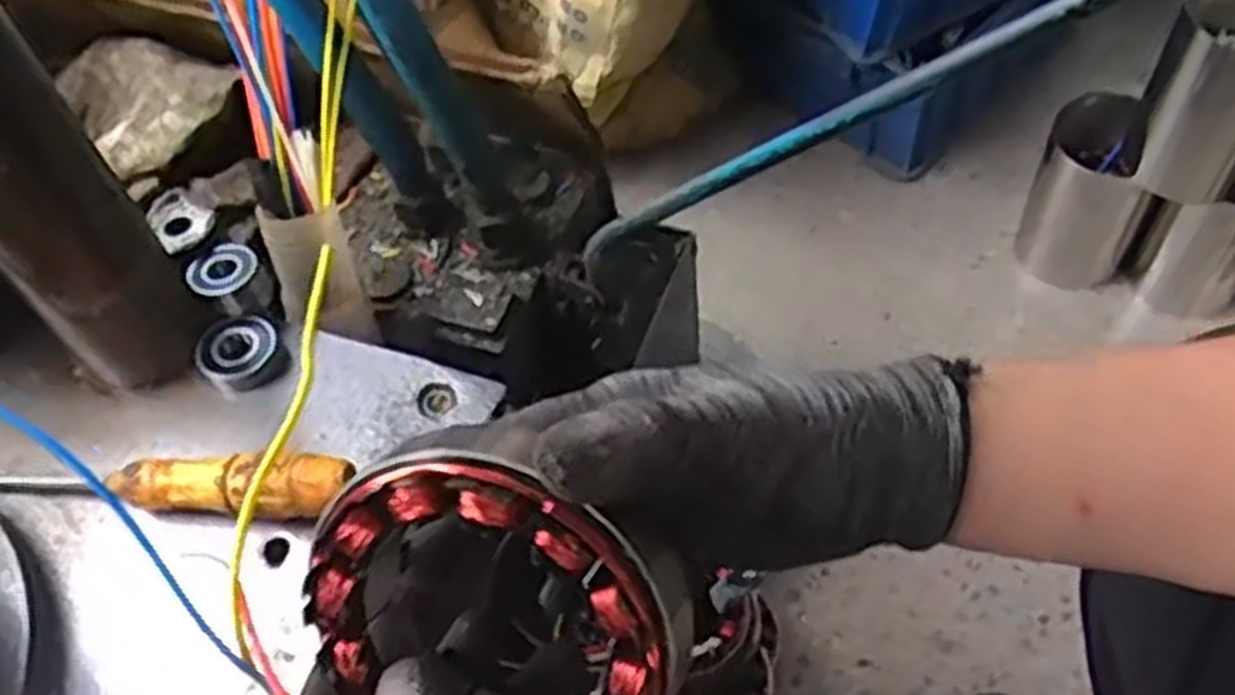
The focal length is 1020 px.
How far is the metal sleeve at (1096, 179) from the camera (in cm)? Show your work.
Edge pixels: (1130, 95), (1063, 289)
Physical span ≈ 21.9 cm
Span in the image = √((1130 − 1063)² + (289 − 95)²) = 205 px
Distance from the camera = focal length × physical span ÷ span in the image = 1020 × 21.9 ÷ 205 = 109.0 cm
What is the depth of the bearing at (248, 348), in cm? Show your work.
Edge pixels: (194, 354), (290, 355)
Physical span ≈ 4.9 cm
Span in the image = √((290 − 194)² + (355 − 354)²) = 96 px
Distance from the camera = focal length × physical span ÷ span in the image = 1020 × 4.9 ÷ 96 = 52.1 cm
